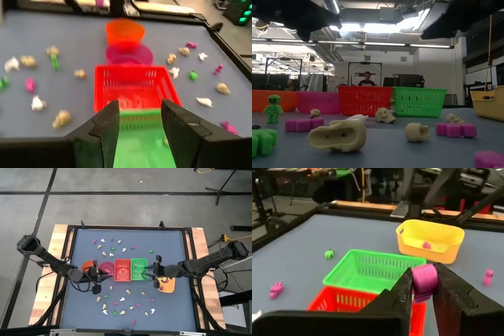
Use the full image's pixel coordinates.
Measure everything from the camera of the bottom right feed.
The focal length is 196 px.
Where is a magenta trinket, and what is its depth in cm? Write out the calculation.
Pixel: (425, 278)
Edges: (424, 264), (427, 301)
Apparent size = √((427 - 424)² + (301 - 264)²) = 37 px
True size ≈ 2.0 cm
Distance from the camera = focal length × true size / apparent size = 196 × 2.0 / 37 = 10.6 cm
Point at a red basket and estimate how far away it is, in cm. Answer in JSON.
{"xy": [346, 300], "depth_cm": 29.5}
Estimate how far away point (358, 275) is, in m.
0.403
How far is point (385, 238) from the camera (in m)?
0.556
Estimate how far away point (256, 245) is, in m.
0.488
